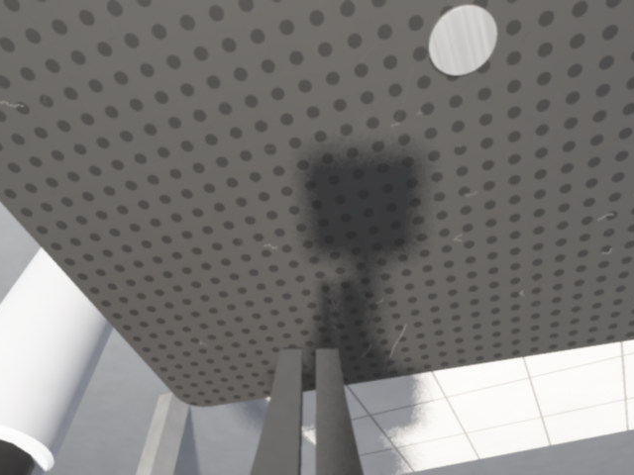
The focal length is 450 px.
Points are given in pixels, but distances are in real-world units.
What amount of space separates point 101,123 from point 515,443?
0.352 meters

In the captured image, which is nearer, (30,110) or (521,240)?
(30,110)

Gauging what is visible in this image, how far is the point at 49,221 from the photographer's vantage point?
20.5 cm

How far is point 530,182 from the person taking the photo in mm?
191

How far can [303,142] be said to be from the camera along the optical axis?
179 mm

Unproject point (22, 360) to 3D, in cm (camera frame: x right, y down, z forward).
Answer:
(-20.9, 8.8, 32.2)

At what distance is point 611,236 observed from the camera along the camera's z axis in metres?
0.209

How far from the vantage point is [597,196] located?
7.68 inches

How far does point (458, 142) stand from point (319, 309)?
114 millimetres

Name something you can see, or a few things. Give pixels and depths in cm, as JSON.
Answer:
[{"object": "coin", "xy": [462, 40], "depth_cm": 15.2}]

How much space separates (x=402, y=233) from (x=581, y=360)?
0.158 meters

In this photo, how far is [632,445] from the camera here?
5.600ft

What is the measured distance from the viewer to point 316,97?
16.7 centimetres

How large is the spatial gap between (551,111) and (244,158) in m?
0.120

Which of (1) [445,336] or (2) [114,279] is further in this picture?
(1) [445,336]

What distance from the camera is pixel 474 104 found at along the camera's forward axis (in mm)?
169

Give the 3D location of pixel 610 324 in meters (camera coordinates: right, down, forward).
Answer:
(0.163, 0.048, 0.250)

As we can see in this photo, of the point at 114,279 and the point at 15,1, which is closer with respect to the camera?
the point at 15,1
